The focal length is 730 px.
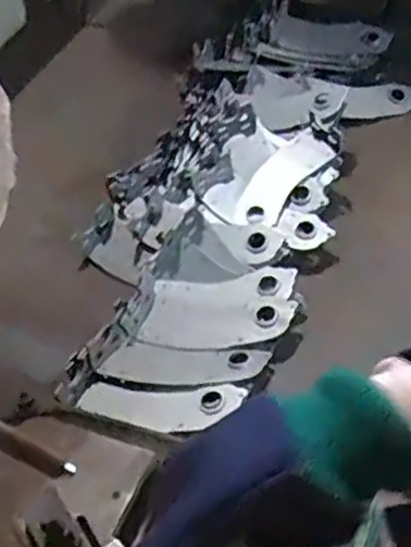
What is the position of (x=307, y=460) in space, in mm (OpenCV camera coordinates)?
(46, 84, 328)

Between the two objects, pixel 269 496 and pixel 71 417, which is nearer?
pixel 269 496

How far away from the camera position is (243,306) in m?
0.810

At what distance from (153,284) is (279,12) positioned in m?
0.527

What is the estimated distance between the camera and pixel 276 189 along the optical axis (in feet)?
2.948

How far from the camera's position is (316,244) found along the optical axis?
0.858 m

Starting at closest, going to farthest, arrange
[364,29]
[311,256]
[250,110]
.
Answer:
1. [311,256]
2. [250,110]
3. [364,29]

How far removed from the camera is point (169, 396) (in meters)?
0.759

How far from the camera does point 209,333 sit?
809mm

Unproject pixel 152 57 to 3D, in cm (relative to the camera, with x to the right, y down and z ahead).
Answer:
(-10.6, -43.8, 149.4)

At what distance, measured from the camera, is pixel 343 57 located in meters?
1.074

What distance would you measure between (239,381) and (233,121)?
1.212 ft

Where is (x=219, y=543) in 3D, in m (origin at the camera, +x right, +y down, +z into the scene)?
(0.006, 0.121, 0.332)

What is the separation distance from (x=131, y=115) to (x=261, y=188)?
1.247 feet

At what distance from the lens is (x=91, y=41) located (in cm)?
117.4

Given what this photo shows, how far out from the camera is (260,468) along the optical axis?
0.327 meters

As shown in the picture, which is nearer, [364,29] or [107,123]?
[364,29]

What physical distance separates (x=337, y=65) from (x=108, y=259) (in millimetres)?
462

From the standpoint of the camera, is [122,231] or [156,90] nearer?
[122,231]

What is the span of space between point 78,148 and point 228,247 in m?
0.498

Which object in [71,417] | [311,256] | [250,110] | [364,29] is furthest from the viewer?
[364,29]

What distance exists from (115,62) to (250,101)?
0.281 metres

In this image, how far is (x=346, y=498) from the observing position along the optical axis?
1.089ft
